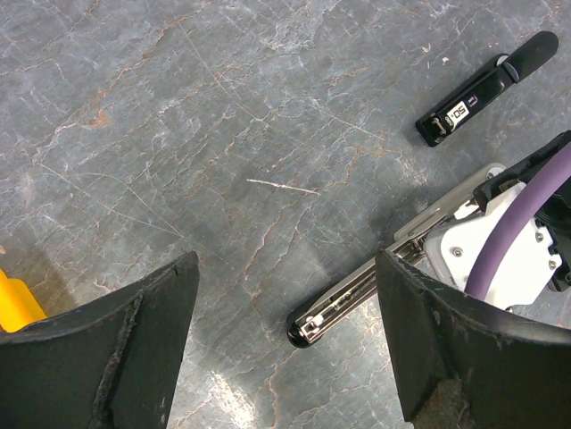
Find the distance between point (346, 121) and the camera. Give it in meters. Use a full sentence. The estimated depth of point (346, 121) from the camera is 0.343 m.
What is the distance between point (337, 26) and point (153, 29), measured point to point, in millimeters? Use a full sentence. The distance of point (337, 26) from point (153, 29) is about 177 mm.
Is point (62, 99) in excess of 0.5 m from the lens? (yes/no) no
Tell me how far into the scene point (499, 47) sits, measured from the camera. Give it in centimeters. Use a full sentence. Seen from the camera, point (499, 47) lies at a depth of 39.6 cm.
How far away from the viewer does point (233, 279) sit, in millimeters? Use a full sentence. Along the camera's viewing axis, point (233, 279) is 304 mm out.
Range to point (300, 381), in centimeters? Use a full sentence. Point (300, 381) lies at roughly 30.8 cm from the camera.
